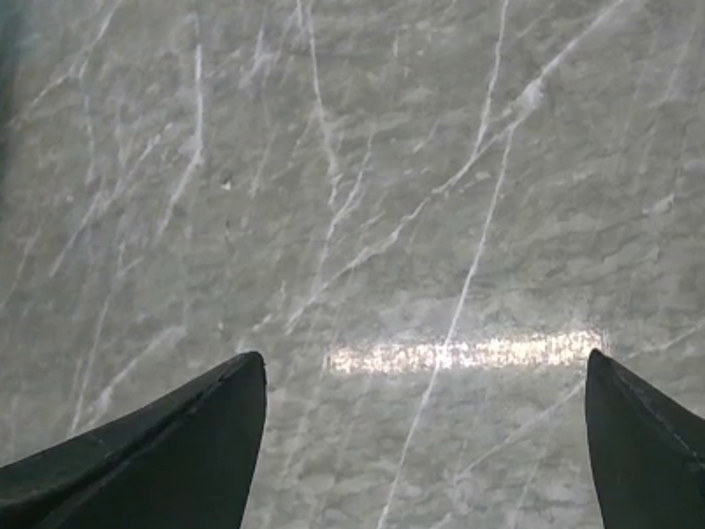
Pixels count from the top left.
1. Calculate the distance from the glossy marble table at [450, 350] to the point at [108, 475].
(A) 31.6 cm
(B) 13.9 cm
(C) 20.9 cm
(A) 31.6 cm
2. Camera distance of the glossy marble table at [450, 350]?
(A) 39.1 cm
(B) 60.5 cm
(A) 39.1 cm
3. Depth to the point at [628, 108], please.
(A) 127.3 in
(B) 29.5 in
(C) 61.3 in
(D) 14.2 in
(D) 14.2 in
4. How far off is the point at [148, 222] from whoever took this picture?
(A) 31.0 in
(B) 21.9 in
(B) 21.9 in
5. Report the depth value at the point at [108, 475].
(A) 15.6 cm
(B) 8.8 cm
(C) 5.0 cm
(B) 8.8 cm
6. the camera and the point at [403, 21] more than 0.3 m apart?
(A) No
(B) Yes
(B) Yes
